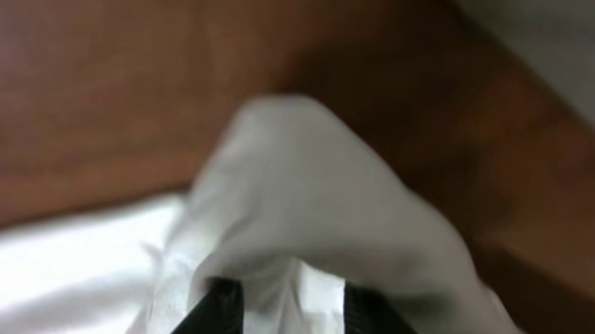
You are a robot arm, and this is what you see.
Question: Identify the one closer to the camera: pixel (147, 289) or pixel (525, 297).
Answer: Looks like pixel (525, 297).

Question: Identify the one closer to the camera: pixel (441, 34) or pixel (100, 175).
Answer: Looks like pixel (441, 34).

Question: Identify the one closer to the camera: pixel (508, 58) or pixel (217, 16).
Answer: Looks like pixel (508, 58).

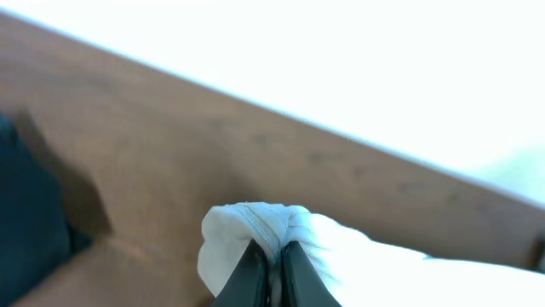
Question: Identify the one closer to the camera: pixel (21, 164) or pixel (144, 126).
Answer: Looks like pixel (21, 164).

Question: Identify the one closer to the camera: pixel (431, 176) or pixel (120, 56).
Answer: Looks like pixel (120, 56).

